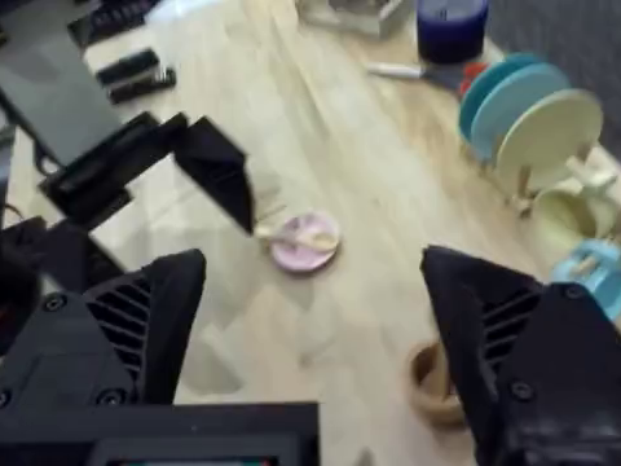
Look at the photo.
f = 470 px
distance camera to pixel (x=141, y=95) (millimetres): 801
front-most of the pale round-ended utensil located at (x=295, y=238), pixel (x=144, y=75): pale round-ended utensil located at (x=295, y=238)
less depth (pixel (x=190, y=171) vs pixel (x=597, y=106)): pixel (x=190, y=171)
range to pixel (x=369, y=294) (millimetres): 499
